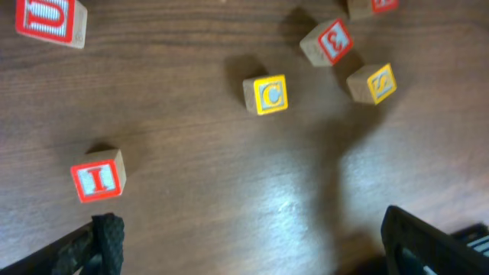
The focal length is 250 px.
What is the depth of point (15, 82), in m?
0.184
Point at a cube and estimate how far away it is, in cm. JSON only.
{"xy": [265, 88], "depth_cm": 21.5}
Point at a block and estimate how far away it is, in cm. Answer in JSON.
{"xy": [99, 171], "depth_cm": 18.8}
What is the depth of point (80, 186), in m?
0.187
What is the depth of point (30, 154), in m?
0.197
